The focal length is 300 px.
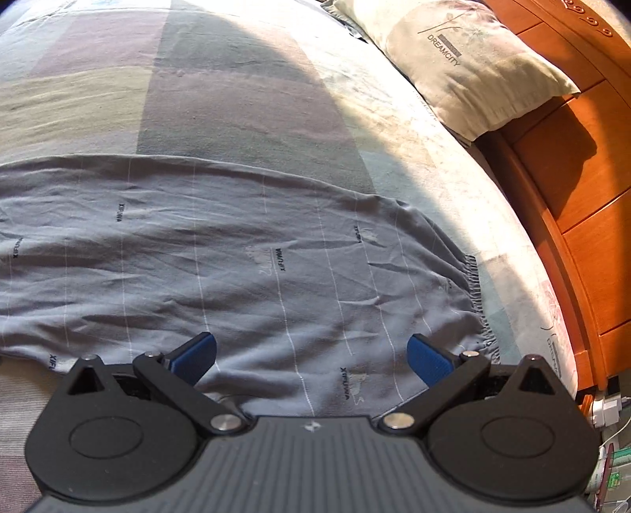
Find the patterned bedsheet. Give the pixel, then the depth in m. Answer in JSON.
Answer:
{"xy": [217, 91], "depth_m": 0.264}

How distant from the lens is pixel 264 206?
22.6 cm

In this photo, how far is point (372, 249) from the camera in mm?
263

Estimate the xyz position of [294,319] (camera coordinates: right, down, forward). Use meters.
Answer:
(-0.012, 0.036, 0.197)

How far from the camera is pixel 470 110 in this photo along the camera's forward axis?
1.656 ft

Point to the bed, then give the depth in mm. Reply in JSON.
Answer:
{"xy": [526, 289], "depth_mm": 410}

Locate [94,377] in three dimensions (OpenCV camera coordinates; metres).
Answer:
(-0.070, 0.036, 0.071)

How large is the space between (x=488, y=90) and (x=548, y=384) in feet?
2.103

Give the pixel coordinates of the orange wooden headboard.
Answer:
(583, 166)

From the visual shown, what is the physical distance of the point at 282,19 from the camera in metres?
0.473

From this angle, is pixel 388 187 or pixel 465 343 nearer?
pixel 465 343

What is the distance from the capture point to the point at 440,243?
306 mm

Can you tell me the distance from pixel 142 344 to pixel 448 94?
2.234 ft

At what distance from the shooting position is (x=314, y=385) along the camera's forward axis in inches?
6.91

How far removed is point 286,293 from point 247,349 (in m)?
0.049

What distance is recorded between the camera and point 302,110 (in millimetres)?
315

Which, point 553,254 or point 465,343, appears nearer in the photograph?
point 465,343

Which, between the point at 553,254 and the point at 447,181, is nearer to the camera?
the point at 447,181

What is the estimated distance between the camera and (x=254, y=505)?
35 millimetres

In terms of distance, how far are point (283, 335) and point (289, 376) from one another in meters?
0.028
